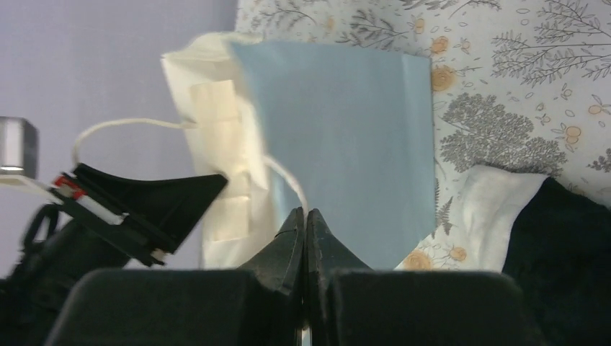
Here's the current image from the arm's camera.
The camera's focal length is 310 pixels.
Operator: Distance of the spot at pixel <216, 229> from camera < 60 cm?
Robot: yes
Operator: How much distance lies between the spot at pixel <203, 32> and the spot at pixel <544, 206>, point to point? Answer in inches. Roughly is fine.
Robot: ~24 in
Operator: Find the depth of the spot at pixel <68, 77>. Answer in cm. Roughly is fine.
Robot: ~48 cm
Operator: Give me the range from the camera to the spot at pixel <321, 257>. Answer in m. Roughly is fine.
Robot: ~0.09 m
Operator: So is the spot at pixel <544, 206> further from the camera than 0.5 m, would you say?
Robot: no
